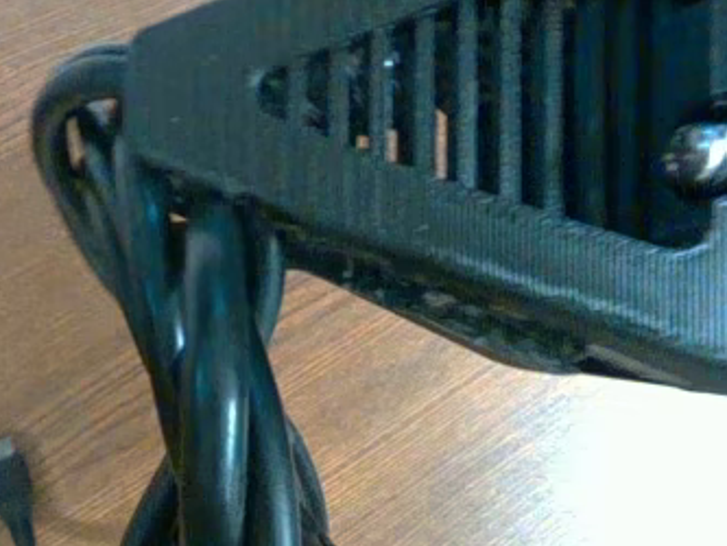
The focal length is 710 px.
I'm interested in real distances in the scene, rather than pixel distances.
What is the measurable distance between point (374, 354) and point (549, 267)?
0.981ft

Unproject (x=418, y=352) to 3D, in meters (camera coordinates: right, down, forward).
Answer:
(0.027, 0.042, 0.377)

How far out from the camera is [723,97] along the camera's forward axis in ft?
0.258

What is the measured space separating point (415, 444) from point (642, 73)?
29.4 cm

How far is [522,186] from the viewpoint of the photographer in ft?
0.264

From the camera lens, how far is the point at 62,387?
1.065ft

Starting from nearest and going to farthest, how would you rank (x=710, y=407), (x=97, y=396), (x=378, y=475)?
1. (x=97, y=396)
2. (x=378, y=475)
3. (x=710, y=407)

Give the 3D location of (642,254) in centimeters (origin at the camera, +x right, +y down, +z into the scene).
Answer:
(2.7, -0.2, 7.5)

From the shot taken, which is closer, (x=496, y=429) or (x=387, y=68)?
(x=387, y=68)

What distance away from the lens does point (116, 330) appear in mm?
341

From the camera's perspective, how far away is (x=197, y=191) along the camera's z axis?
0.259 ft

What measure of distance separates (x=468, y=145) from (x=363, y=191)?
0.041 feet

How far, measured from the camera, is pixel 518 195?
79mm

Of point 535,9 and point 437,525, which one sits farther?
point 437,525

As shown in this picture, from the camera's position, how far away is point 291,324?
365 mm

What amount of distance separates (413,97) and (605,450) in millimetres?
345

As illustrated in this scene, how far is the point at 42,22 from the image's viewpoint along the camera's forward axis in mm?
393

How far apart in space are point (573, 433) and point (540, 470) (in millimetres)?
28

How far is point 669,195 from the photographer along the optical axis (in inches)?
3.25

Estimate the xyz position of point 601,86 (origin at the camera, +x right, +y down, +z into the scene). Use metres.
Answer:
(0.026, -0.021, 0.085)

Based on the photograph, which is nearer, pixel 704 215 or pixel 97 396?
pixel 704 215

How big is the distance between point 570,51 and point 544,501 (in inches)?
12.59

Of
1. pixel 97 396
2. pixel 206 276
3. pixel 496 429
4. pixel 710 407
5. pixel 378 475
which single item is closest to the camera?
pixel 206 276
